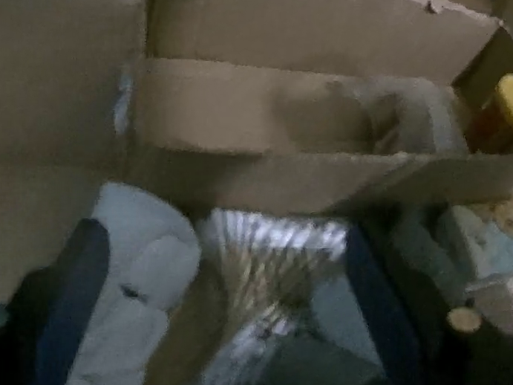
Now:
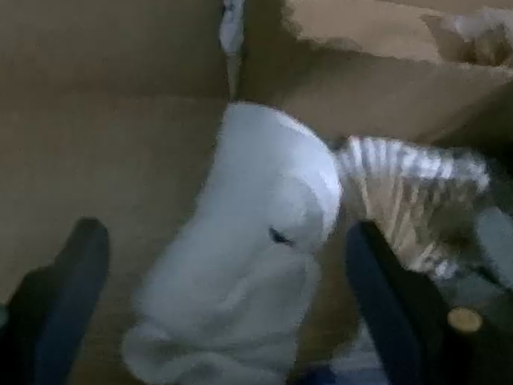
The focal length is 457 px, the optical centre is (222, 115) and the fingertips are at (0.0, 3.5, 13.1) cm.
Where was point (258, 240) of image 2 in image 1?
[114, 295]
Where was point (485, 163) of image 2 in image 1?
[345, 232]
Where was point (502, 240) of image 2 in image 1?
[337, 307]
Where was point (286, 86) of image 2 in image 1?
[155, 170]
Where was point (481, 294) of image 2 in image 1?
[311, 352]
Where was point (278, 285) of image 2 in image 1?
[128, 332]
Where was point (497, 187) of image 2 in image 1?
[352, 255]
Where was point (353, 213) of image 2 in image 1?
[212, 275]
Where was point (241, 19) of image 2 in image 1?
[128, 106]
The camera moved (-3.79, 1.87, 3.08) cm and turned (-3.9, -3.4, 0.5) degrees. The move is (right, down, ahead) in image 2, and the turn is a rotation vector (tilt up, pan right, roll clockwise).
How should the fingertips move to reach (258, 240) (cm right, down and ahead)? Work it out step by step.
In image 1: (114, 295)
Lens distortion: too large to triangulate
Depth ≈ 11.8 cm
Right of the camera = (x - centre x) · depth / focal length = (258 - 222) · 11.8 / 457 = 0.9 cm
Down from the camera = (y - centre y) · depth / focal length = (240 - 115) · 11.8 / 457 = 3.2 cm
From the fingertips = (right, down, depth) - fingertips = (0.9, 3.2, 11.8) - (0.0, 3.5, 13.1) = (0.9, -0.3, -1.3) cm
Would the fingertips close on that exact spot? yes
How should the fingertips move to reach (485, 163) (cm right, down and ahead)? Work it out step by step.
In image 1: (345, 232)
Lens distortion: too large to triangulate
Depth ≈ 15.7 cm
Right of the camera ≈ 10.3 cm
Down from the camera ≈ 1.9 cm
From the fingertips = (right, down, depth) - fingertips = (10.3, 1.9, 15.7) - (0.0, 3.5, 13.1) = (10.3, -1.6, 2.6) cm
Would the fingertips close on that exact spot? no
